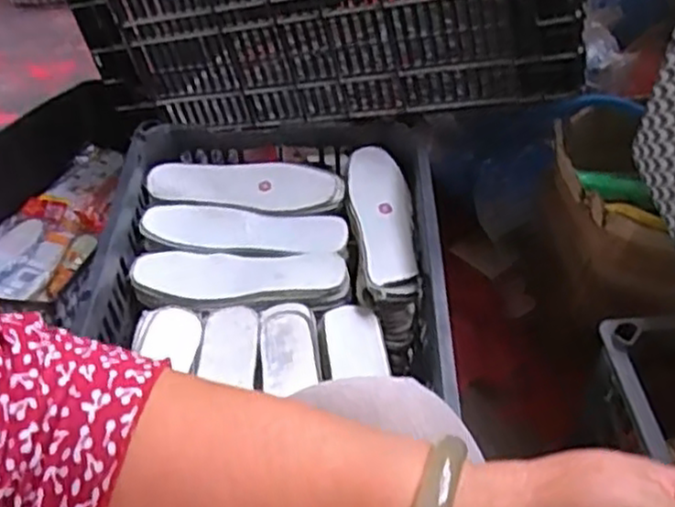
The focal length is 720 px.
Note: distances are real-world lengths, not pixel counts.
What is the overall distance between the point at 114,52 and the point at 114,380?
731mm

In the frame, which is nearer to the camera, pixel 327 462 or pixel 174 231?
pixel 327 462

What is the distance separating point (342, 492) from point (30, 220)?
3.155ft

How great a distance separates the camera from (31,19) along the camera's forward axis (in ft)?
5.725

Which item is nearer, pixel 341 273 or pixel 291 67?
pixel 341 273

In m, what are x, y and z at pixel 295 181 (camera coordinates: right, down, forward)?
(-0.050, -0.087, 0.864)

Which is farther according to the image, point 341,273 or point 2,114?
point 2,114

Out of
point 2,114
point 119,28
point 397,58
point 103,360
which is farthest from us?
point 2,114

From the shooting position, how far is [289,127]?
899 mm

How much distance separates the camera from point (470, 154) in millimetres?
976

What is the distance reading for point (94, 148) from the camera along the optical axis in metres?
1.187

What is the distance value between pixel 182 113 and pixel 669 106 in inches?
24.06

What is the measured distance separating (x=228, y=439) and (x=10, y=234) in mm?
923

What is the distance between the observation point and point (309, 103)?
0.902 m

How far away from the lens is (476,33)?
0.765m

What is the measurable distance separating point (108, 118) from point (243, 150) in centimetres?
28.7

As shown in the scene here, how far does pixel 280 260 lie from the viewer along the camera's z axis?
808 millimetres

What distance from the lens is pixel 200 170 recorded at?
89.0 cm

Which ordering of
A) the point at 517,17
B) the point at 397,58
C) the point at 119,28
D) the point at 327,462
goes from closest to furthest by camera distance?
the point at 327,462
the point at 517,17
the point at 397,58
the point at 119,28

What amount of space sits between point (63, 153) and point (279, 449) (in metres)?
1.002

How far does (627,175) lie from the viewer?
0.869 meters

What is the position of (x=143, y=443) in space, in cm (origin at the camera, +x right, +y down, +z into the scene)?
(-7.6, 7.4, 28.4)

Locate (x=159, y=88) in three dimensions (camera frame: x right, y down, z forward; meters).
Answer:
(-0.244, -0.226, 0.990)
